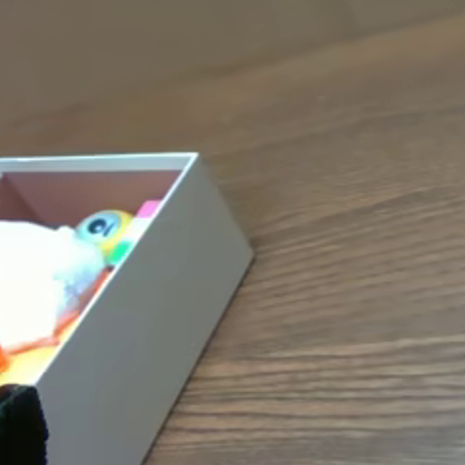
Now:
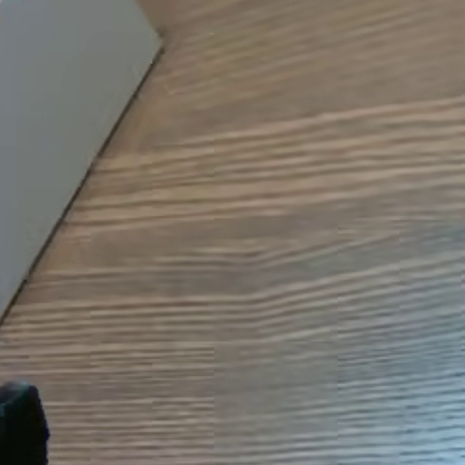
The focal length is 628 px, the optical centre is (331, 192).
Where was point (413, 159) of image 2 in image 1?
out of view
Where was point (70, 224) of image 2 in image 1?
[172, 430]
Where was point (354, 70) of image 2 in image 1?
[426, 296]
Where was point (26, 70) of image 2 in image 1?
[151, 297]
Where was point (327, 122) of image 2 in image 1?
[404, 346]
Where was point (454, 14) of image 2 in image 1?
out of view
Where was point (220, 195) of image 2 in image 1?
[310, 412]
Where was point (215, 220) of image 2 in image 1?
[305, 437]
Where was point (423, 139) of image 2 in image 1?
out of view
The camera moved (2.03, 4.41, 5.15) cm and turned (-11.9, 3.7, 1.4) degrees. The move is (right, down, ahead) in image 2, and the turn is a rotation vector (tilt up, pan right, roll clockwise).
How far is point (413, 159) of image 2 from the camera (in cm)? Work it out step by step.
In image 1: out of view, so can't triangulate
Depth by eye ≈ 26.8 cm
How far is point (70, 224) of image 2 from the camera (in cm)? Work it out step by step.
In image 1: (172, 430)
Lens distortion: small
Corrected for the turn = (172, 430) rotated by (11.9, -3.7, -1.4) degrees = (142, 297)
Parallax in y = 297 − 224 = 73 px
Pixels from centre = 297 − 192 = 105 px
Depth = (focal length × move down − pixels from centre × move ahead) ÷ parallax = (628 × 4.41 − 105 × 5.15) ÷ 73 = (2769.48 − 540.75) ÷ 73 = 2228.73 ÷ 73 = 30.5 cm
